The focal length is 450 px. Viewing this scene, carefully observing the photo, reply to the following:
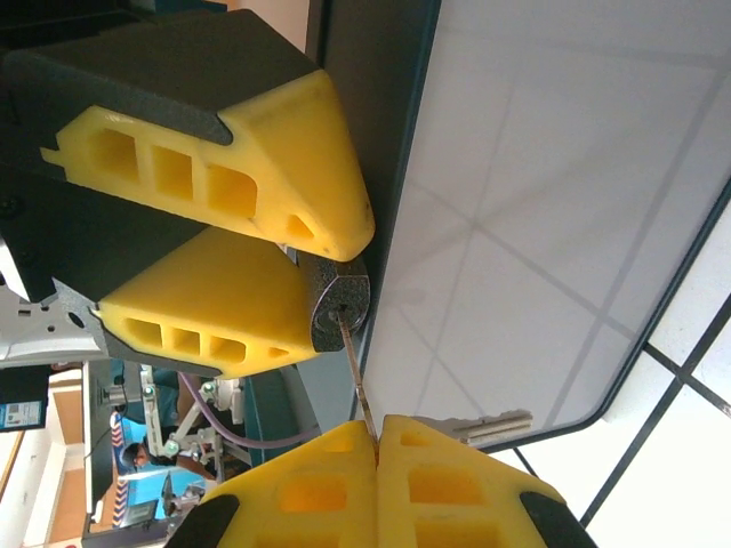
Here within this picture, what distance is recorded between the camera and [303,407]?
0.722 m

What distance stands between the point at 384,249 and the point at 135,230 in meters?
0.081

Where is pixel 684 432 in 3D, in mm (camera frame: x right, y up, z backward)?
(118, -56, -164)

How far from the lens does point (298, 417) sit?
2.456 feet

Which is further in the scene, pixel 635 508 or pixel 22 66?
pixel 635 508

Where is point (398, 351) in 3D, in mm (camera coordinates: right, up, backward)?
(9, -21, -129)

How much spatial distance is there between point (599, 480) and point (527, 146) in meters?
0.165

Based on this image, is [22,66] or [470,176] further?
[470,176]

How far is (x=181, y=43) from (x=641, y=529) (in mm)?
230

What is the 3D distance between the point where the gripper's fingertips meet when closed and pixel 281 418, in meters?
0.704

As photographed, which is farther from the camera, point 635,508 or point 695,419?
point 635,508

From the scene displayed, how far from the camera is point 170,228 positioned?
5.61 inches

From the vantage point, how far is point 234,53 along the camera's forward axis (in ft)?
0.310

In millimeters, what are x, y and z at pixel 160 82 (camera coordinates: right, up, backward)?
(-37, 35, -80)

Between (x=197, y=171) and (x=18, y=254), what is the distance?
0.061 metres

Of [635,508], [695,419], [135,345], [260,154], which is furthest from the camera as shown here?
[635,508]

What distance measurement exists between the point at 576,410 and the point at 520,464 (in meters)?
0.073

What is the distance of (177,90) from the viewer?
0.080 meters

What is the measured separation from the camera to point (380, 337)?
12.4 centimetres

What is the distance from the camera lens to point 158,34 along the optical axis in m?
0.092

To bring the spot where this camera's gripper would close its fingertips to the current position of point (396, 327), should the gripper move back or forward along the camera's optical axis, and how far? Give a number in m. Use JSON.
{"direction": "forward", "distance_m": 0.031}

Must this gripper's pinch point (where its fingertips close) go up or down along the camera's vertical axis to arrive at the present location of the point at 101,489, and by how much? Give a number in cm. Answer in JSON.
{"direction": "down", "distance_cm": 42.7}

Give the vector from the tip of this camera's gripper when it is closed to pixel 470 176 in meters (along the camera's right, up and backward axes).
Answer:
(0.023, 0.059, -0.015)

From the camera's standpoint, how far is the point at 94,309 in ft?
0.398

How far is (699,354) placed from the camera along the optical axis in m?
0.158

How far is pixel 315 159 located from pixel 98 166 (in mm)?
43

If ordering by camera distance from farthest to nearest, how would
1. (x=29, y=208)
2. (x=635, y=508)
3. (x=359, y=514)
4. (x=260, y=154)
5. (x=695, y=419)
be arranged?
(x=635, y=508), (x=695, y=419), (x=29, y=208), (x=260, y=154), (x=359, y=514)
